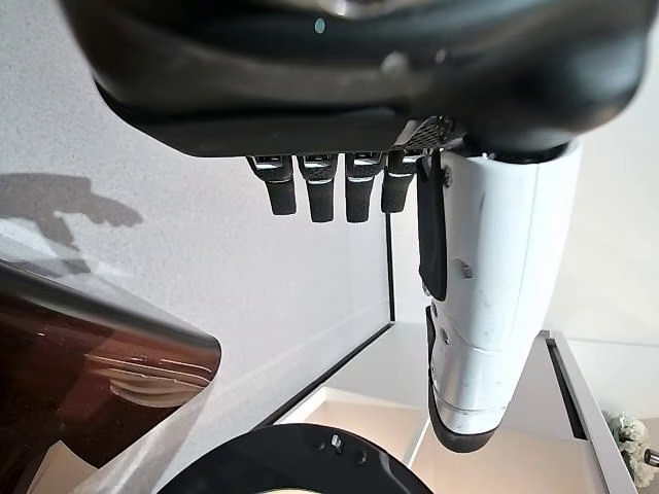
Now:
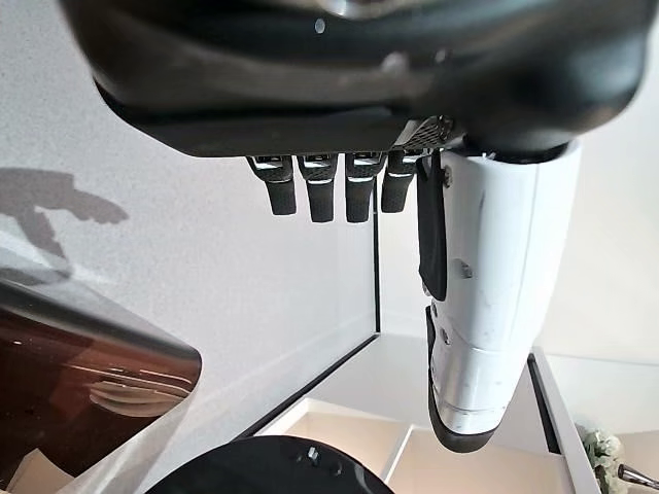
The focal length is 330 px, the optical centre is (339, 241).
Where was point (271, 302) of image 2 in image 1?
[285, 292]
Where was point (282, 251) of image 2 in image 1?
[295, 241]
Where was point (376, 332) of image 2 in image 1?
[391, 321]
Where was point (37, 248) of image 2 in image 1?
[53, 242]
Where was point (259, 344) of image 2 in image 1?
[276, 334]
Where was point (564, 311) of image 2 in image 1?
[585, 295]
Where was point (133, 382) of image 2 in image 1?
[154, 372]
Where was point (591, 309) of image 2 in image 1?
[613, 292]
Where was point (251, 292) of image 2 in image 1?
[266, 283]
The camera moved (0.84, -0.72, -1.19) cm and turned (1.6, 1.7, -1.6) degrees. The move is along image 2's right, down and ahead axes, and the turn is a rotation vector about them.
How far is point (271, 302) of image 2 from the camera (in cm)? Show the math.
Same point in image 1: (285, 292)
Lens distortion: small
With the camera's turn undone = (285, 292) rotated by (-1.6, -1.7, 1.6) degrees = (273, 300)
Disparity in x = 273 - 271 = 2 px, too small to triangulate
Depth by eye ~ 84.3 cm
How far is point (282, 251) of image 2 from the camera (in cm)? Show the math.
Same point in image 1: (295, 241)
Lens distortion: small
With the camera's turn undone = (295, 241) rotated by (-1.6, -1.7, 1.6) degrees = (285, 249)
Disparity in x = 285 - 282 = 3 px, too small to triangulate
Depth by eye ~ 88.6 cm
